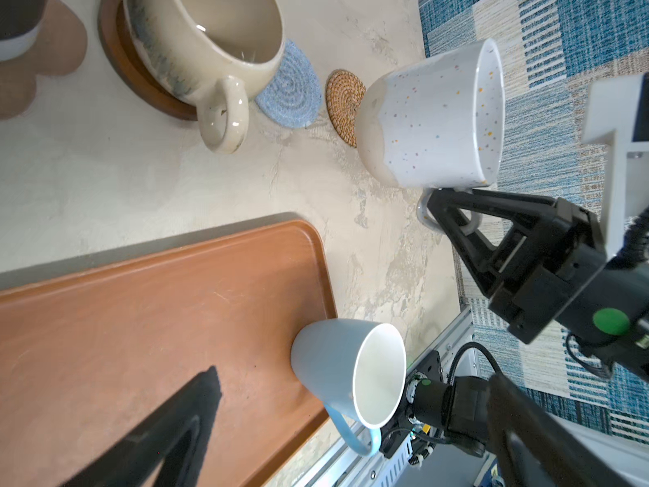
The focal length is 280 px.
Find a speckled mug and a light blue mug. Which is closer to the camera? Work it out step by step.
Speckled mug: at (431, 109), depth ≈ 17.4 cm
Light blue mug: at (346, 354), depth ≈ 24.5 cm
Compare the depths: 17.4 < 24.5
Answer: speckled mug
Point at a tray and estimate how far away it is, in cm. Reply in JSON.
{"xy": [88, 345], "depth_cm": 19.0}
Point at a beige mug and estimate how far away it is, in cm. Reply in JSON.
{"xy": [203, 51], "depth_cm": 17.7}
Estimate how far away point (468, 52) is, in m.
0.169
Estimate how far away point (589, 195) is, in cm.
52.3
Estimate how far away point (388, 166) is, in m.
0.210
